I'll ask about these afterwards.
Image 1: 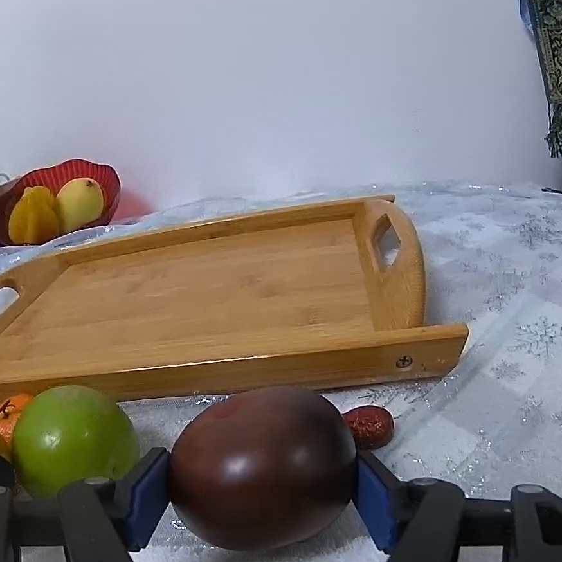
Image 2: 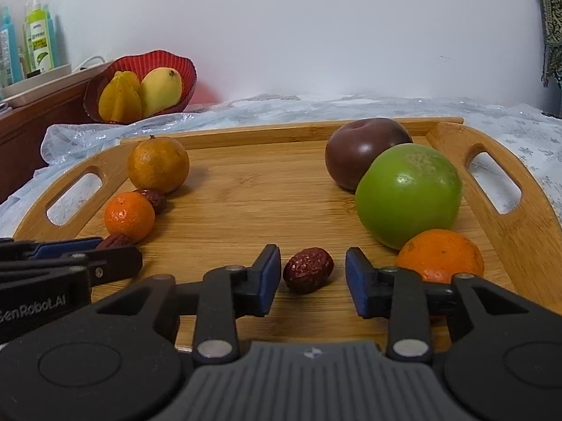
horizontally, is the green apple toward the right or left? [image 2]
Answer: right
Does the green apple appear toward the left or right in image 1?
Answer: left
